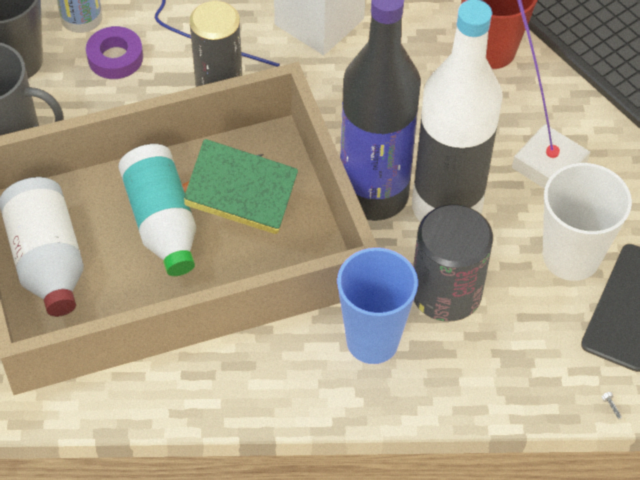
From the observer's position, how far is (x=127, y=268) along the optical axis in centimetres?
152.0

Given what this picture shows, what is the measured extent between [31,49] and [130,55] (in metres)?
0.111

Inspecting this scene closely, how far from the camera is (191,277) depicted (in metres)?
1.515

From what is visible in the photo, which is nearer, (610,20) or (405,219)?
(405,219)

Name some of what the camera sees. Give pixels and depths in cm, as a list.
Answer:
- cup (584, 210): 152.1 cm

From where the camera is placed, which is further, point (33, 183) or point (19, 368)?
point (33, 183)

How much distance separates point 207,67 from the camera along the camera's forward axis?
1.569 metres

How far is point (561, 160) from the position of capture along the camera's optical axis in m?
1.576

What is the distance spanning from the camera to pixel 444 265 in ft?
4.606

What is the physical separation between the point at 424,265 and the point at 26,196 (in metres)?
0.411

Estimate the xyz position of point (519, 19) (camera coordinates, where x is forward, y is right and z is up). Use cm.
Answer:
(159.8, 21.7, 24.0)

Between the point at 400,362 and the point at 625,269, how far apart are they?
0.850ft

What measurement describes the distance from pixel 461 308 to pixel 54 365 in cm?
40.5

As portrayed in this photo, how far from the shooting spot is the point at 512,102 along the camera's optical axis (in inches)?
65.05

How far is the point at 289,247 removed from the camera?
5.043 feet

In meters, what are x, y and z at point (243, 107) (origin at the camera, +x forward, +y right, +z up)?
(1.596, -0.083, 0.144)

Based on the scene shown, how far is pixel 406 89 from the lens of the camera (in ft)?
4.602

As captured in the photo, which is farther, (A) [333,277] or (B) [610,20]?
(B) [610,20]
